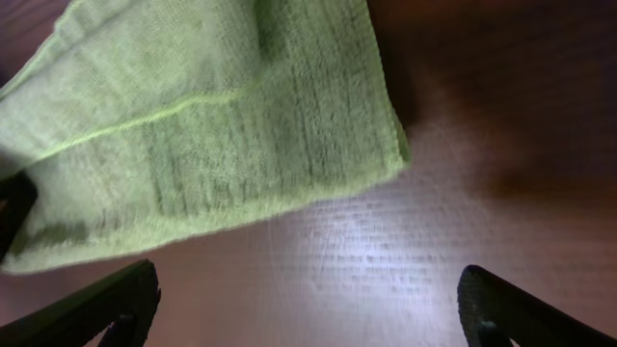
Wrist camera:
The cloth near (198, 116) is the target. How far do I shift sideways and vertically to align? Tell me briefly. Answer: That's 50 millimetres to the left and 35 millimetres up.
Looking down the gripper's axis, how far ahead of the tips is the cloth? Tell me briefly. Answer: 69 millimetres along the approach axis.
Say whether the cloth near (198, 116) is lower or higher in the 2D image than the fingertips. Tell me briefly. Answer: The cloth near (198, 116) is higher in the 2D image.
